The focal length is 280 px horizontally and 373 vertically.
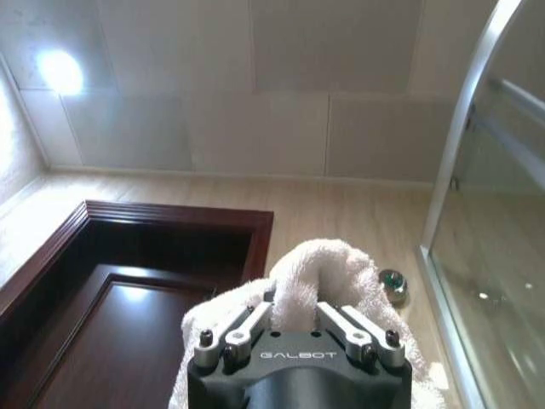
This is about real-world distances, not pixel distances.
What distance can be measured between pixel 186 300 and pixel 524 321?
37.98 inches

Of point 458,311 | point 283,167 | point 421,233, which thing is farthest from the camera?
point 283,167

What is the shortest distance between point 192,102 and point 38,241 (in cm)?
77.4

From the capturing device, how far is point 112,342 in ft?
3.075

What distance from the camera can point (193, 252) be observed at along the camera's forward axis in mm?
1157

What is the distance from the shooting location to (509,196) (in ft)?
1.998

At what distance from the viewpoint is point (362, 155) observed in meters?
1.197

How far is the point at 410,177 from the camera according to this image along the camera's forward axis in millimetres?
1203

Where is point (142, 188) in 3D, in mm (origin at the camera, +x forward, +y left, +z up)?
(1339, 644, 69)

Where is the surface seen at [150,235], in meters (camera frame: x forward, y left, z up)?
(1.156, 0.524, -0.086)

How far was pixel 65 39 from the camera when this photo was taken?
1.186m

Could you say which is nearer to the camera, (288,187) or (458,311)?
(458,311)

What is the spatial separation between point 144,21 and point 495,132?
120.3 centimetres

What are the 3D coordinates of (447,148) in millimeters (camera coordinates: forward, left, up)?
(809, -500, 129)

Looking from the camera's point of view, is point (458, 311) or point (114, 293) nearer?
point (458, 311)

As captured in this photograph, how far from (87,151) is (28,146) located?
11.73 inches

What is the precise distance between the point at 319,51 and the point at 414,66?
0.349m

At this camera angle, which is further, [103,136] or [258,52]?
[103,136]

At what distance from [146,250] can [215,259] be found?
1.013ft

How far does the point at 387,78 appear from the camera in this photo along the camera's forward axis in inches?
41.48

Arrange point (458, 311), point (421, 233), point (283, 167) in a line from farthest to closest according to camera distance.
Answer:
point (283, 167)
point (421, 233)
point (458, 311)

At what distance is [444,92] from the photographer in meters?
1.042

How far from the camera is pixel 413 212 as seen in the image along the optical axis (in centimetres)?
110.5
